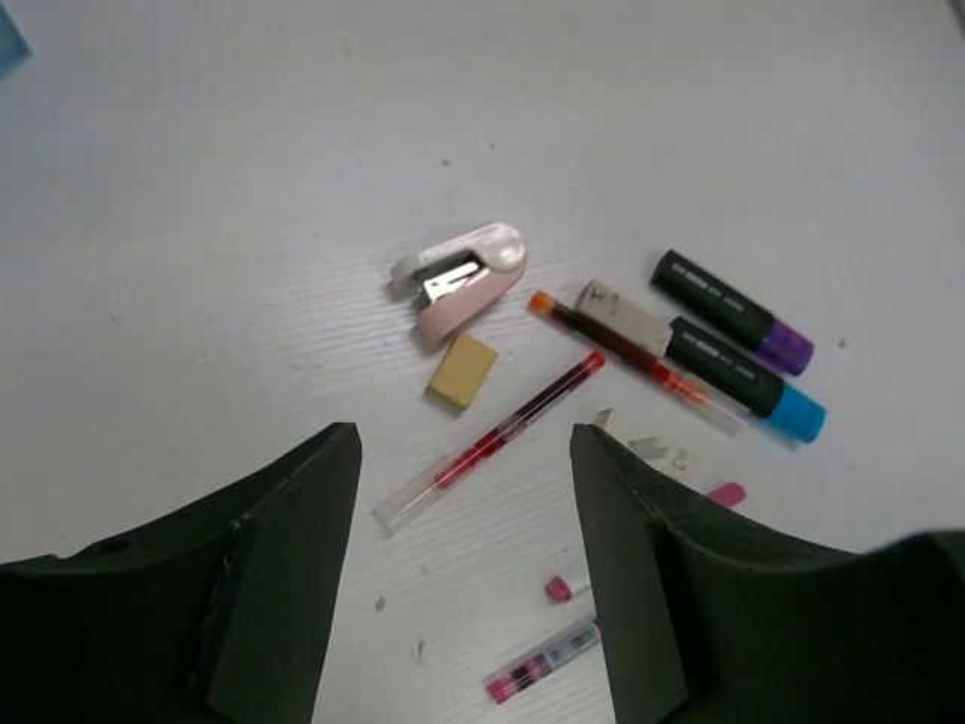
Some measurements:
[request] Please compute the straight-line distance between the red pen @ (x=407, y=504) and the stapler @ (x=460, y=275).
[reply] They're about 11.2 cm apart.
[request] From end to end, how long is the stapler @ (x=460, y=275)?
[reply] That's around 5.7 cm.
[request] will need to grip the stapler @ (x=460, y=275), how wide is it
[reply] 3.5 cm or so.
